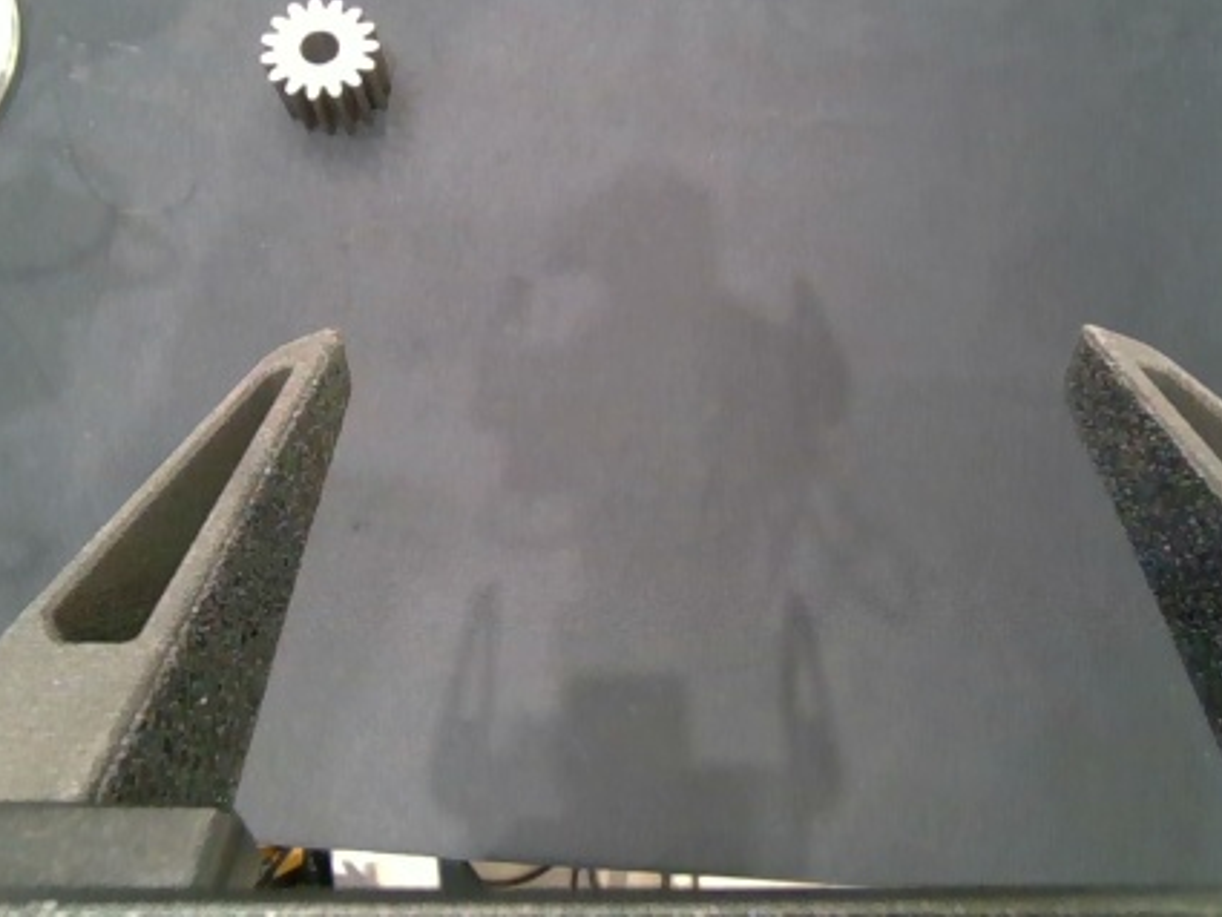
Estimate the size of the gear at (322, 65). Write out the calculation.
Physical size ≈ 4.1 cm
Opposite edges: (277, 91), (375, 36)
Size in pixels = √((375 - 277)² + (91 - 36)²) = 112 px
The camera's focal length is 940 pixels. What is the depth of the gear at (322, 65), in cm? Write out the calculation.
Depth = focal length · physical size / size in pixels = 940 · 4.1 / 112 = 34.4 cm
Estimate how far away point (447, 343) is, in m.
0.34
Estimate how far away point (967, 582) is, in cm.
33.2
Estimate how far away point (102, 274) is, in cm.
34.2
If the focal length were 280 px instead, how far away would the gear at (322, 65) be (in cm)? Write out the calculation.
Depth = focal length · physical size / size in pixels = 280 · 4.1 / 112 = 10.2 cm
